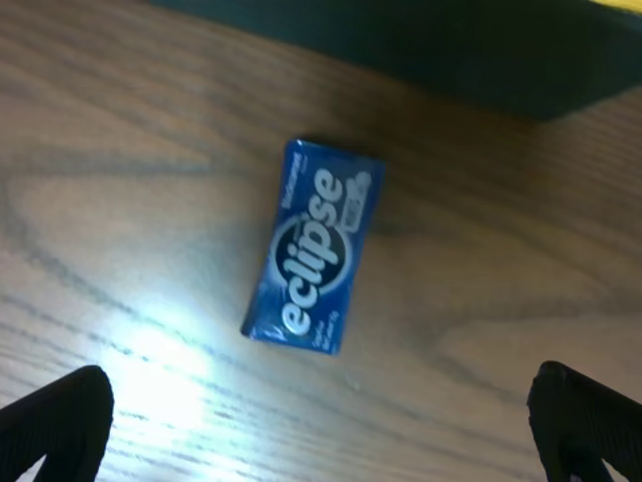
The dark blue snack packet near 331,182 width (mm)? 33
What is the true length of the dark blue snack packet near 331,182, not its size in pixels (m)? 0.076
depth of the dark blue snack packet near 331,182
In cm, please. 16.2
